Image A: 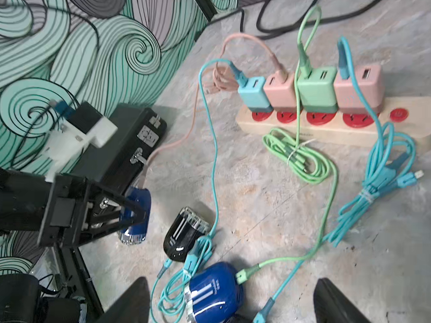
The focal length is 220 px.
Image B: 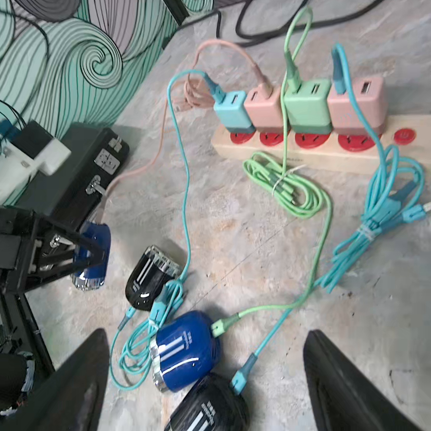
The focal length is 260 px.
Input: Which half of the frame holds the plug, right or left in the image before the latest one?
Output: right
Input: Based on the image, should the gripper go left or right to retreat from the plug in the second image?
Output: left
